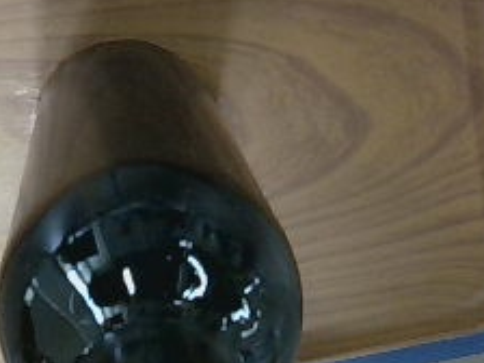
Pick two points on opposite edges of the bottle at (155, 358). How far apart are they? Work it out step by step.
True span ≈ 6.4 cm
Edges: (5, 358), (292, 358)
Span in the image = 292 - 5 = 287 px
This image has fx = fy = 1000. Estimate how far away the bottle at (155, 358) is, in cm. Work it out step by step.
Depth = focal length × true span / span in the image = 1000 × 6.4 / 287 = 22.3 cm
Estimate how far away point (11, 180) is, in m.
0.388
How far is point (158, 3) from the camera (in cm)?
36.5
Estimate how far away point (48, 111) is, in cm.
33.3
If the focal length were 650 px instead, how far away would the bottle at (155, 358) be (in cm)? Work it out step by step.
Depth = focal length × true span / span in the image = 650 × 6.4 / 287 = 14.5 cm
